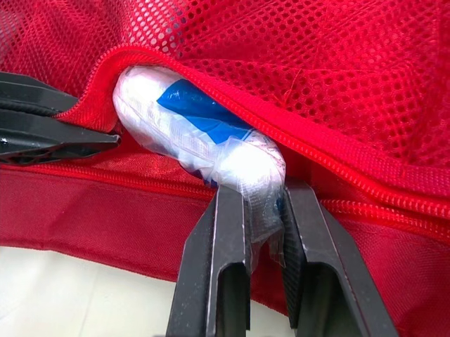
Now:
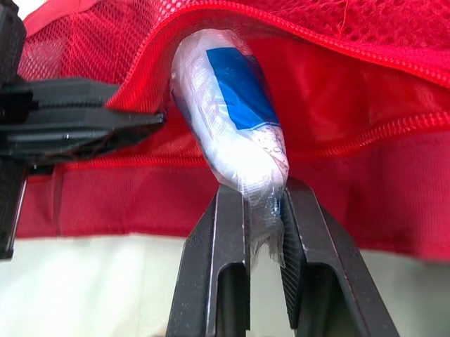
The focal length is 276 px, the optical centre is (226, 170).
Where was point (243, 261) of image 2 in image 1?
on the gripper
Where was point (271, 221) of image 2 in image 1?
moved
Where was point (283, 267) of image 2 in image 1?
on the gripper
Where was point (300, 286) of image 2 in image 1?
on the gripper
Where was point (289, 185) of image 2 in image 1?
on the gripper
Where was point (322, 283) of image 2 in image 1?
on the gripper
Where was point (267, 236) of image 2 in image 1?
on the gripper
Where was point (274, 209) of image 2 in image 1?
moved
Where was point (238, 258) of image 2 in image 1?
on the gripper
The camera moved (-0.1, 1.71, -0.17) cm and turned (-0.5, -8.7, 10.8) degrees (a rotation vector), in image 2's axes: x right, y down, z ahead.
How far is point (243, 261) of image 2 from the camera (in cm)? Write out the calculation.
Same point in image 1: it moves with the camera, so can't triangulate
Depth by eye ≈ 5.8 cm
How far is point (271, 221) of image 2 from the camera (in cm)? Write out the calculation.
Same point in image 1: it moved, so can't triangulate
Depth by eye ≈ 7.6 cm
